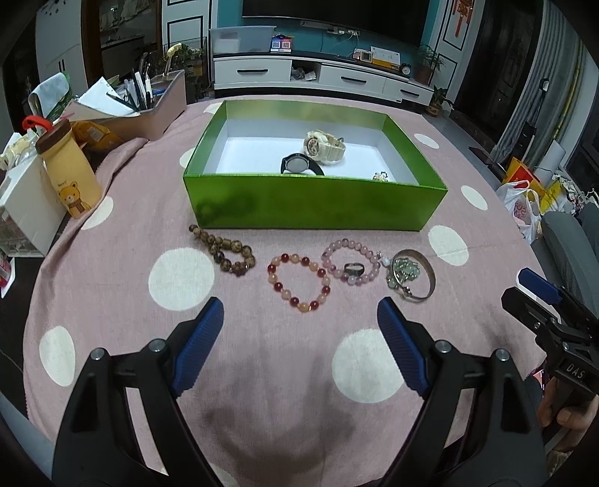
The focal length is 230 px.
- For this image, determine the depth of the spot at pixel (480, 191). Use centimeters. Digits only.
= 37.4
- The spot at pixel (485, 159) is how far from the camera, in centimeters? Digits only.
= 158.9
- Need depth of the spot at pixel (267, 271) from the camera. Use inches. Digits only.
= 8.6
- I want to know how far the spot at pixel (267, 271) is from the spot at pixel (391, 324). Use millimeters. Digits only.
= 144
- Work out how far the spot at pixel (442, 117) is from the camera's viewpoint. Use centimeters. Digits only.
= 213.0
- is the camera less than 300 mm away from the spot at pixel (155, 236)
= Yes
